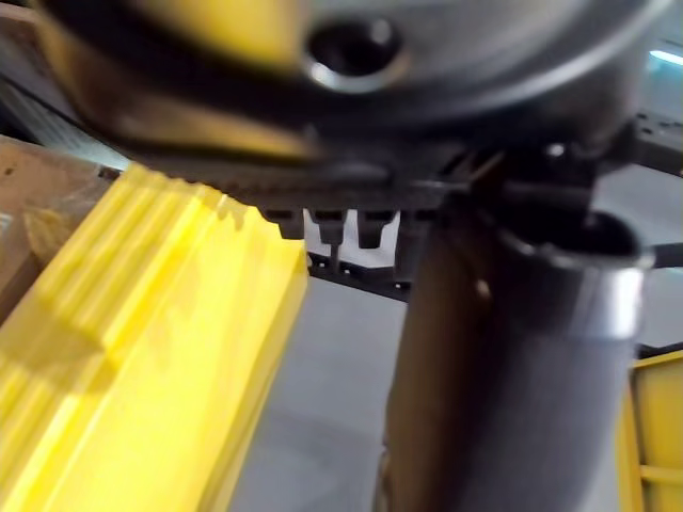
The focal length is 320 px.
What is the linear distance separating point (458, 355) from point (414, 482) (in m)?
0.031

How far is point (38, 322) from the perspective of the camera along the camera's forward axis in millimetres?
139

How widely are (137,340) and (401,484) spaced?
13.7 centimetres

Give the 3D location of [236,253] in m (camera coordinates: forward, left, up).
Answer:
(0.250, 0.093, 0.015)

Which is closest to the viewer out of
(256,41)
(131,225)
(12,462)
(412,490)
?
(256,41)

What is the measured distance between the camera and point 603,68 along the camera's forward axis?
0.044 m

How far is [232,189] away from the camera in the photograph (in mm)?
63

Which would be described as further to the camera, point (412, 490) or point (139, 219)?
point (139, 219)

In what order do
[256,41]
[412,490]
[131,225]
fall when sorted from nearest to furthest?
[256,41], [412,490], [131,225]

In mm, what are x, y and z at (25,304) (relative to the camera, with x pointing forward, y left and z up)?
(144, 151, -14)

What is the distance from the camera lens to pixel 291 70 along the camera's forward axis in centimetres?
4.4

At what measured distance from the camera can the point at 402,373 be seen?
0.071m

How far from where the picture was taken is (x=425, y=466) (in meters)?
0.062

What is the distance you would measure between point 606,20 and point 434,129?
0.081 ft

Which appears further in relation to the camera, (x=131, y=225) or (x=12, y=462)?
(x=131, y=225)

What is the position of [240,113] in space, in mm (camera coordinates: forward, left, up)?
(46, 17, 23)

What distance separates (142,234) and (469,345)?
0.538ft

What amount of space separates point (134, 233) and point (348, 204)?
0.449 feet

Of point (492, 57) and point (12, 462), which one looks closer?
point (492, 57)

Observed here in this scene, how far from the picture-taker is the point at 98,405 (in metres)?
0.135

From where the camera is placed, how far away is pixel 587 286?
44 mm

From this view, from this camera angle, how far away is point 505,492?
0.176 ft

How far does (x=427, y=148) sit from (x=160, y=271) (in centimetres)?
15.6
